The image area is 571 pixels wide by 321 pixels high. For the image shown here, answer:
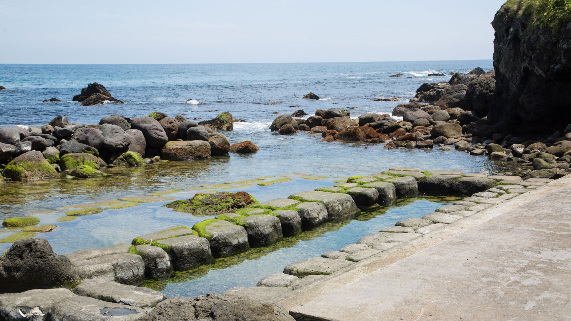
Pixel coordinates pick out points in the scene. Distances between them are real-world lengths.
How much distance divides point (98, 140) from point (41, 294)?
11.2 metres

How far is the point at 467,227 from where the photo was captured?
4.95m

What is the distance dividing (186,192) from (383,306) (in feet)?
22.9

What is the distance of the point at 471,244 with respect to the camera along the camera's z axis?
4145 millimetres

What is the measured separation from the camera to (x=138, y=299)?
3.35 meters

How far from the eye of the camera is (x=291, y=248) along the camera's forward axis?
5.72 meters

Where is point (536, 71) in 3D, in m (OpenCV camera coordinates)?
(8.88, -3.17, 14.52)

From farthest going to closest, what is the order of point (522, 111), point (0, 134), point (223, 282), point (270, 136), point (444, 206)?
point (270, 136) → point (522, 111) → point (0, 134) → point (444, 206) → point (223, 282)

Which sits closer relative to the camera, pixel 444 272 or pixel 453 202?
pixel 444 272

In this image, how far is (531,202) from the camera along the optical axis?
583 cm

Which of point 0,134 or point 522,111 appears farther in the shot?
point 522,111

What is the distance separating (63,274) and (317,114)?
75.1 feet

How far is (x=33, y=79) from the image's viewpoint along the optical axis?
79.0 m

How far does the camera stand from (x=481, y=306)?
277 cm

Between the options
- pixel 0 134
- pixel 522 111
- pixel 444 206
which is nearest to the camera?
pixel 444 206

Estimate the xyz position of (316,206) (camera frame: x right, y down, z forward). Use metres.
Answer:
(0.49, 0.74, 6.60)

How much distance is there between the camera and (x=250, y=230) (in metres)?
5.71

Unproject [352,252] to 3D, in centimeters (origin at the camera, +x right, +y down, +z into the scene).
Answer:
(76, 105, 464)

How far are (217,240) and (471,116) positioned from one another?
1785 cm

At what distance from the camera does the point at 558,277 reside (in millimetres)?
3191

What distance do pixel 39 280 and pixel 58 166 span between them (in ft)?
32.3

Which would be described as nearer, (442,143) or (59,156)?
(59,156)

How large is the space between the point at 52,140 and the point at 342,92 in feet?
141
